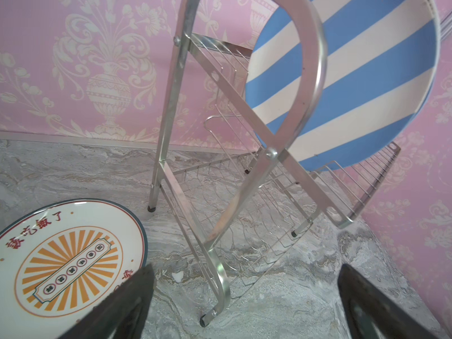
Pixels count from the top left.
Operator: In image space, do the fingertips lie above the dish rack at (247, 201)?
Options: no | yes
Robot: no
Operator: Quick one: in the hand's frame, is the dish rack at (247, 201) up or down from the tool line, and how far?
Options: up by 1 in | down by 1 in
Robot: down by 1 in
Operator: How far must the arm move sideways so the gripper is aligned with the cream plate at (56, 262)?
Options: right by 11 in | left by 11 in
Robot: left by 11 in
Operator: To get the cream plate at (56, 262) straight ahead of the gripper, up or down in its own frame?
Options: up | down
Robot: down
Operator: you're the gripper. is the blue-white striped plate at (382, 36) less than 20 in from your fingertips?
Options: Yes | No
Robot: Yes
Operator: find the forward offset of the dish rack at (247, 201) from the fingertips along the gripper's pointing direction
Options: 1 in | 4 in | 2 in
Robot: 4 in
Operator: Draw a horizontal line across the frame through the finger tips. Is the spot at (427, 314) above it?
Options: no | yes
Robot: no
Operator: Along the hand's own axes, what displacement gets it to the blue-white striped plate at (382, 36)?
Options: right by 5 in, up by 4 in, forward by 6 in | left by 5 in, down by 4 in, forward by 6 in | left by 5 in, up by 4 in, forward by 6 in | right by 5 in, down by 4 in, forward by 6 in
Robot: right by 5 in, up by 4 in, forward by 6 in
